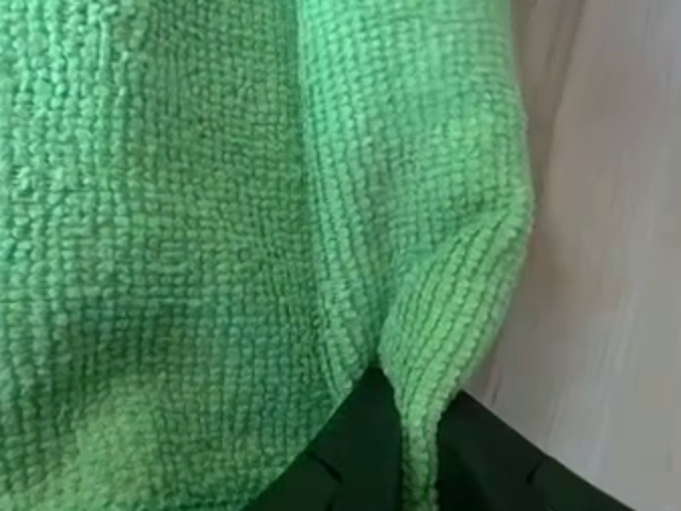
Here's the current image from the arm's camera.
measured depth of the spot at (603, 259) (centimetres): 14.5
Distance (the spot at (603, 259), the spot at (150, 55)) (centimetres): 10.2
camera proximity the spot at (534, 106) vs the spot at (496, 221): spot at (496, 221)
